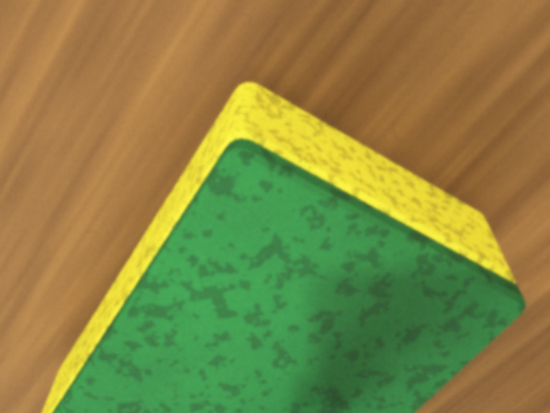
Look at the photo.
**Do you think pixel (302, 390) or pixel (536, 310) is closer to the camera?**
pixel (302, 390)

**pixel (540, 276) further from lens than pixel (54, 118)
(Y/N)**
Y

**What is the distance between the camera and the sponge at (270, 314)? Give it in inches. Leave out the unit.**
5.0

